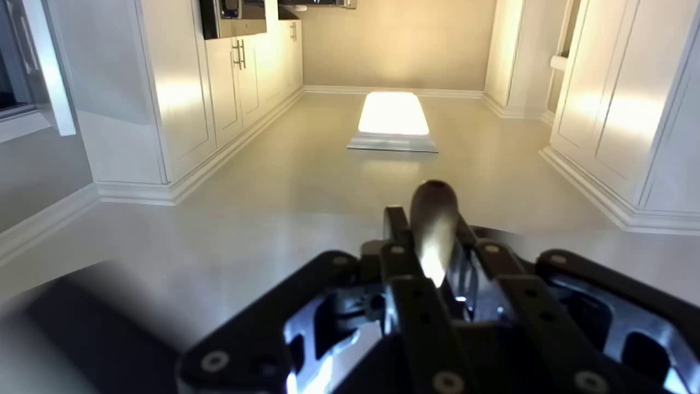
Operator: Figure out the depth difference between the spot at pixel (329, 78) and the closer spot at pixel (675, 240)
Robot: 2.53 meters
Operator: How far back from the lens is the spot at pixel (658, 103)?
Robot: 1.47 meters
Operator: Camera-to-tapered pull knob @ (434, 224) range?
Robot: 0.14 meters
